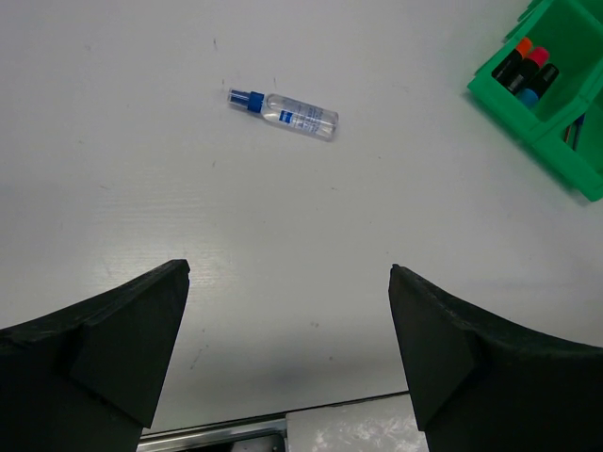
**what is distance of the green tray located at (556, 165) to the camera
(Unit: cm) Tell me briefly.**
Looks like 50.3 centimeters.

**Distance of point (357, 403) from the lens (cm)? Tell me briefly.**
39.7 centimeters, roughly.

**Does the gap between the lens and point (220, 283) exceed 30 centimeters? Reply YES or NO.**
YES.

